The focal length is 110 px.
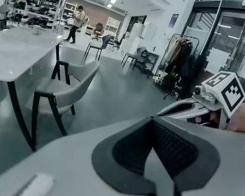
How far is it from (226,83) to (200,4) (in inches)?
129.16

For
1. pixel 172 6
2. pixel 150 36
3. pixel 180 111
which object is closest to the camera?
pixel 180 111

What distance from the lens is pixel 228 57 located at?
1258 mm

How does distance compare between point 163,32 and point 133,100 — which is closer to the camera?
point 133,100

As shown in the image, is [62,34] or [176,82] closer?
[176,82]

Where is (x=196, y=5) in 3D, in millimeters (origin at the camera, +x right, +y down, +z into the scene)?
(1924, -2444, 1618)

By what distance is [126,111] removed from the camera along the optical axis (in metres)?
1.680

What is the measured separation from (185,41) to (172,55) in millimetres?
429

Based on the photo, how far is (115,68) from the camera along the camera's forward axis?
292.4cm

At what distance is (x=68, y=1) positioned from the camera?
407.0 cm

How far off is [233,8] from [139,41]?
116.34 inches

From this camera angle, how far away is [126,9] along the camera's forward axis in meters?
3.823

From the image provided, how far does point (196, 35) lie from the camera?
1.916m

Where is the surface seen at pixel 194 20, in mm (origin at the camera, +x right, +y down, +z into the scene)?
(1928, -2084, 1919)

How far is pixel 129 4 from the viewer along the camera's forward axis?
363.1 cm

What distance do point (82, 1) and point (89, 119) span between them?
19.761 ft

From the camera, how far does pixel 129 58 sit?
3.921m

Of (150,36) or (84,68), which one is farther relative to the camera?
(150,36)

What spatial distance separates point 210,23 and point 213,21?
7.1cm

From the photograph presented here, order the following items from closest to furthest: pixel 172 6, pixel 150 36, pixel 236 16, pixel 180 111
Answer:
pixel 180 111 → pixel 236 16 → pixel 172 6 → pixel 150 36

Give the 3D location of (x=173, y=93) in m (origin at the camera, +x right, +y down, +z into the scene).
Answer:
(1.242, -0.067, 2.451)

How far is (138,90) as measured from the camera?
2.288m

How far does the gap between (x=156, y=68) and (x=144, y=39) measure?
4.018ft
